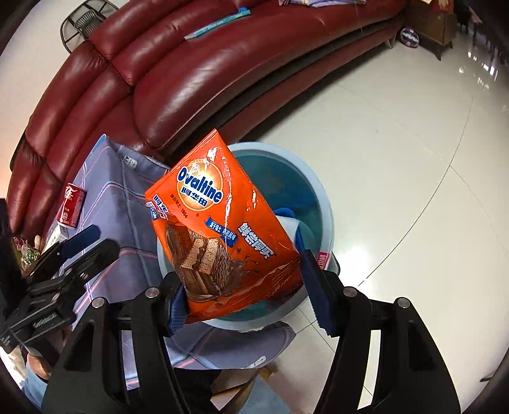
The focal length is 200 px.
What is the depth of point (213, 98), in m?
0.479
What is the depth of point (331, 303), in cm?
6.9
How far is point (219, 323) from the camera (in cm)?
18.4
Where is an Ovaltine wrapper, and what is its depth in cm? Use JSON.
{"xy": [219, 223], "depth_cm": 10.4}
